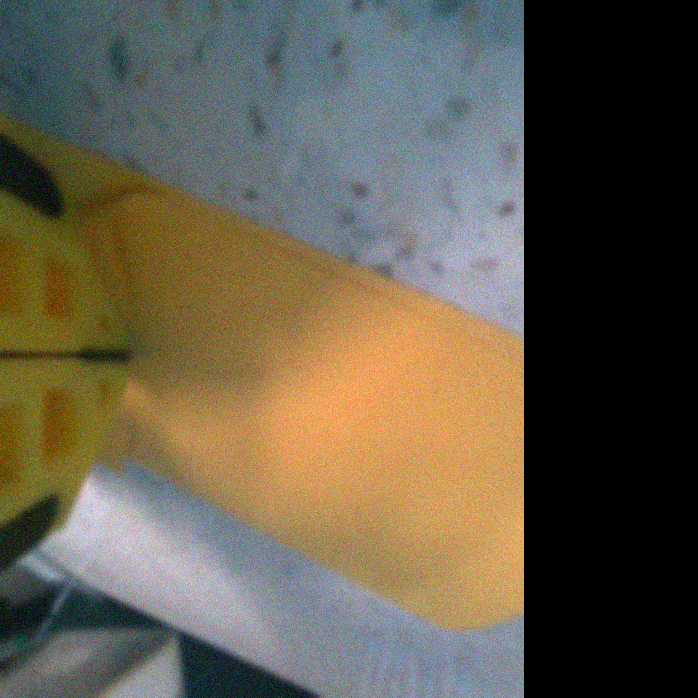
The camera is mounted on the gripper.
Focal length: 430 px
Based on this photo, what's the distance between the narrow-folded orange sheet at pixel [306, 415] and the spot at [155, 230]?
45 mm.
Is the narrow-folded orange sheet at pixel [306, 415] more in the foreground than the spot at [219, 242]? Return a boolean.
False
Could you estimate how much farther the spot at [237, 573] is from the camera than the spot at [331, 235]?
146 mm.
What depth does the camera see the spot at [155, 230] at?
66 mm.
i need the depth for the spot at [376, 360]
67 mm.
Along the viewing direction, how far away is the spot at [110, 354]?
78 mm.
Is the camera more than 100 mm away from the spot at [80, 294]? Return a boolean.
False
